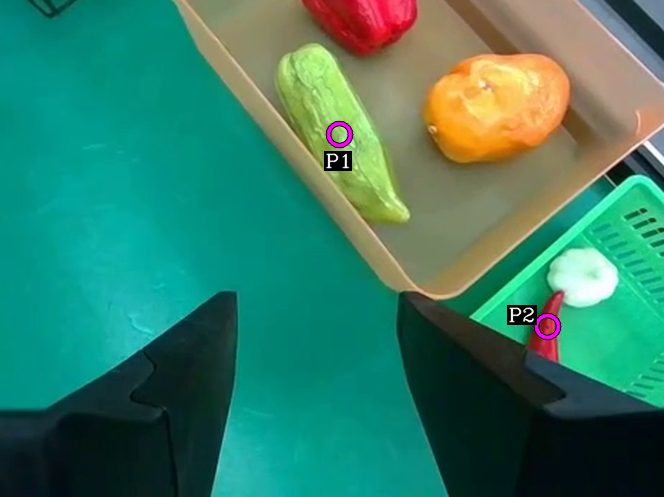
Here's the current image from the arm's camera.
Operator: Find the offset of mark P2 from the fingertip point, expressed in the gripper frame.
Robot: right by 14.7 cm, down by 9.2 cm and forward by 14.5 cm
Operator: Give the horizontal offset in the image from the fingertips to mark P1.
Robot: right by 2.0 cm
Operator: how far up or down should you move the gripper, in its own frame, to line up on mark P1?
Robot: up by 1.7 cm
